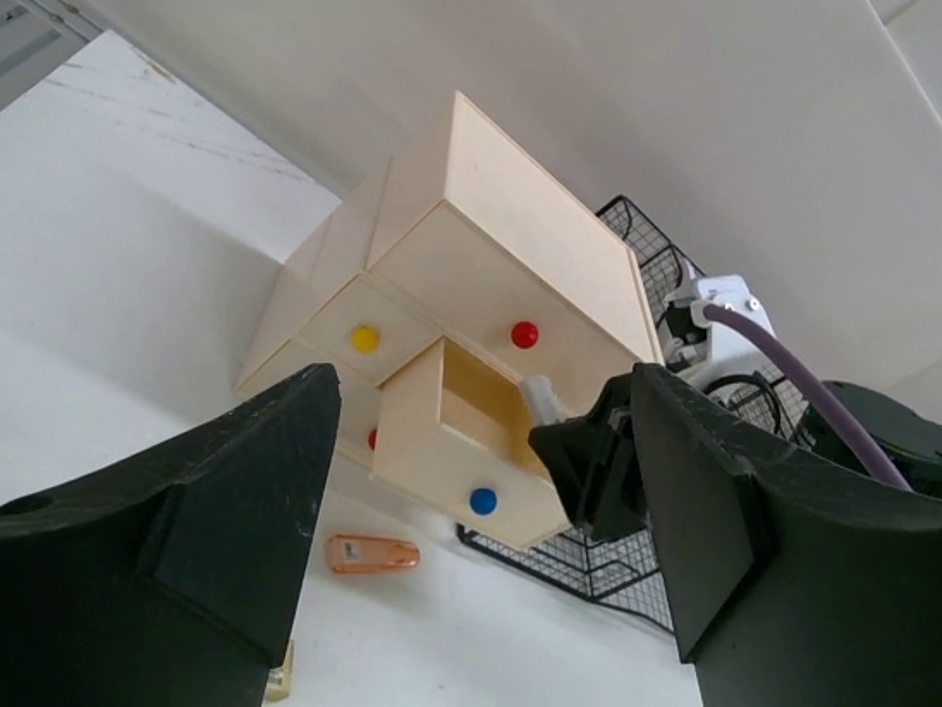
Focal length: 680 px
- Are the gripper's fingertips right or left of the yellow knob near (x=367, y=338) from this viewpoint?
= right
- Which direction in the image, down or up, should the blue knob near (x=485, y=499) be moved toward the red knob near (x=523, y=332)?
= up
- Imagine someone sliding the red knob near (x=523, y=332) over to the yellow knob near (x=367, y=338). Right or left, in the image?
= left
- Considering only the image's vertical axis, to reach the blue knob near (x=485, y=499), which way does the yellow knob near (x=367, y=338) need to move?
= down
